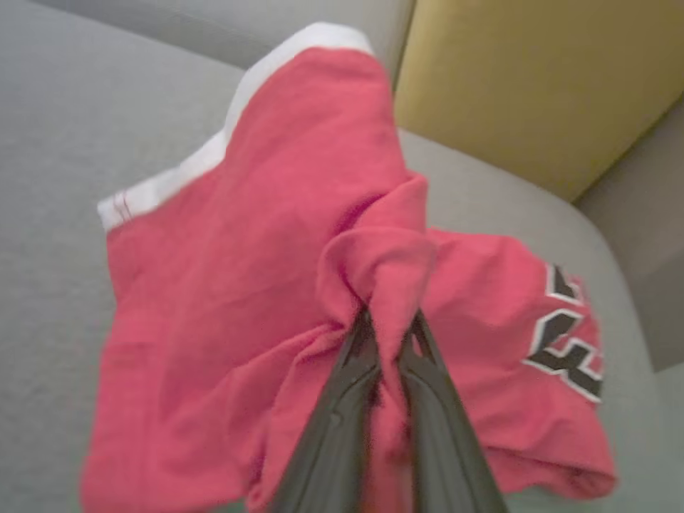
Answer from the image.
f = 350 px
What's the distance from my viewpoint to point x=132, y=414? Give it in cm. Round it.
15

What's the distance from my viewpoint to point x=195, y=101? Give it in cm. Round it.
32

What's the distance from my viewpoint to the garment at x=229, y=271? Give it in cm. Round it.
12

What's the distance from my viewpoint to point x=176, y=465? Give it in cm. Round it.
13

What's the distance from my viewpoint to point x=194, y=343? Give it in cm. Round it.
13

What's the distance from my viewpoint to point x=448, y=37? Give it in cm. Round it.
40

